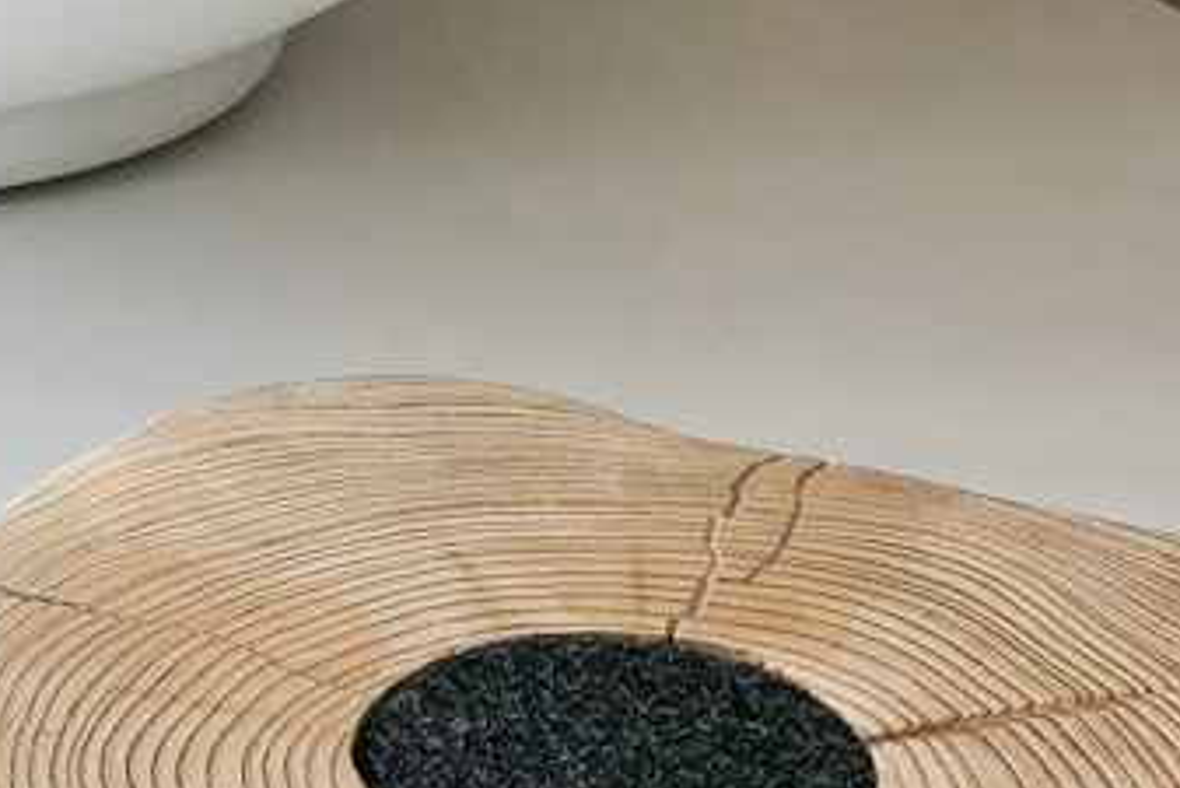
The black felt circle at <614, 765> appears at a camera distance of 70.8 cm.
